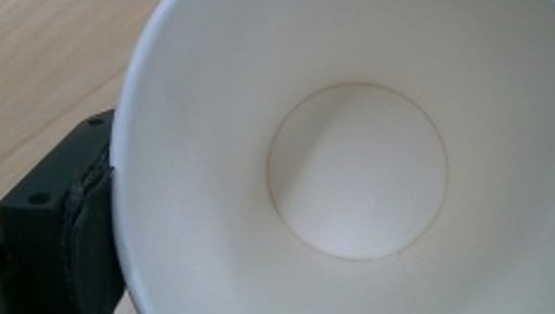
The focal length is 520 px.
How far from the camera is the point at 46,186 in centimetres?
7.2

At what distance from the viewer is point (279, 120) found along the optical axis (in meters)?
0.129

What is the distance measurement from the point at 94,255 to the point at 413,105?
81 millimetres

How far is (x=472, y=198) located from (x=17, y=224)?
8.5 centimetres

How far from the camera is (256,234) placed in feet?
0.375

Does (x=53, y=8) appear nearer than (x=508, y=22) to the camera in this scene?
No

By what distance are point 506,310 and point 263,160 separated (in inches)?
2.54

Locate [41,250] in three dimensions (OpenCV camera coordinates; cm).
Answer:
(-3.1, 1.2, 6.9)

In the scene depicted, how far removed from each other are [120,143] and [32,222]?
0.018 meters

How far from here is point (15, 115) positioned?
0.201 metres

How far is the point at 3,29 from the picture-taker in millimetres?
214

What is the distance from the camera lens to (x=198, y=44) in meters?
0.088

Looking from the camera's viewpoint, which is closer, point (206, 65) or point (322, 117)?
point (206, 65)

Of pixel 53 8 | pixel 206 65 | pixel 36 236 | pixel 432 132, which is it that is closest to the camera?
pixel 36 236

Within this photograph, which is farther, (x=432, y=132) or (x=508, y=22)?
(x=432, y=132)

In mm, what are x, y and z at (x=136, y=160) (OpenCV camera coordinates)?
(-22, 0, 83)

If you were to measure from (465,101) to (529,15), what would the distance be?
0.026 m

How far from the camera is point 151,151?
0.086 m

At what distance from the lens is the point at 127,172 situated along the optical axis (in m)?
0.081

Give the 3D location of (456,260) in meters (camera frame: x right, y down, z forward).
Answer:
(0.035, 0.020, 0.101)

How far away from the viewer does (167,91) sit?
8.7 centimetres

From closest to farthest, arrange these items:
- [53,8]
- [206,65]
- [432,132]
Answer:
[206,65], [432,132], [53,8]

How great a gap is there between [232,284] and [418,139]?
5.8cm
